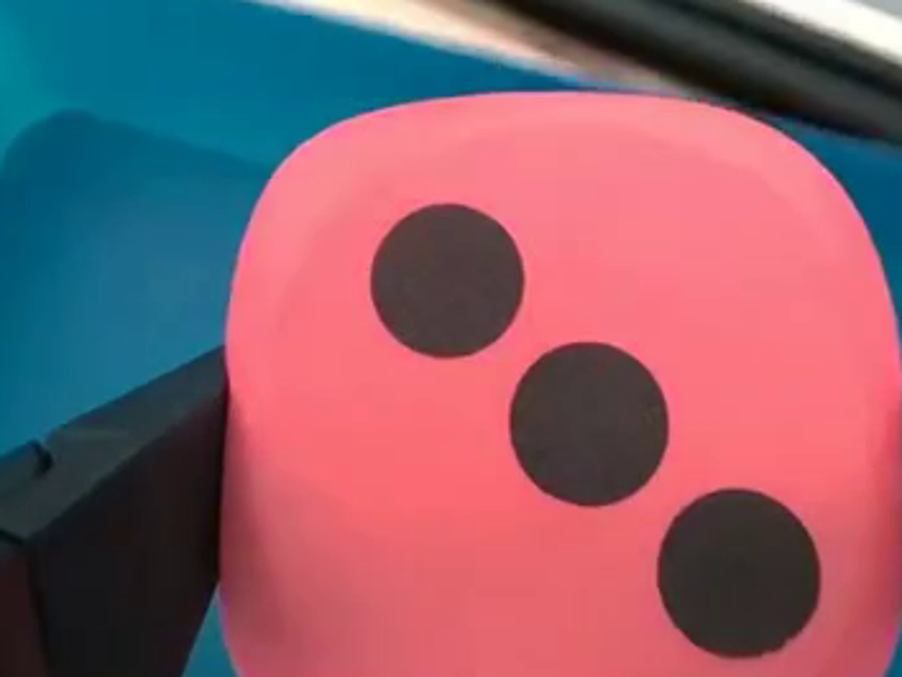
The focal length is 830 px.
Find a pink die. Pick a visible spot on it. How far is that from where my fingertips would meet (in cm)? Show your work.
Where the fingertips would meet: at (556, 374), depth ≈ 10.9 cm
Pink die: at (568, 425), depth ≈ 8.6 cm
Forward = object depth - fingertip depth = 8.6 - 10.9 = -2.3 cm
Right of the fingertips ≈ -0.1 cm
Down from the fingertips ≈ 0.1 cm
Straight-line distance = √(forward² + right² + down²) = √((-2.3)² + (-0.1)² + 0.1²) = 2.3 cm
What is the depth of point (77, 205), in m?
0.222
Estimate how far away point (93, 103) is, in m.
0.229
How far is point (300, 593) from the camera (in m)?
0.086
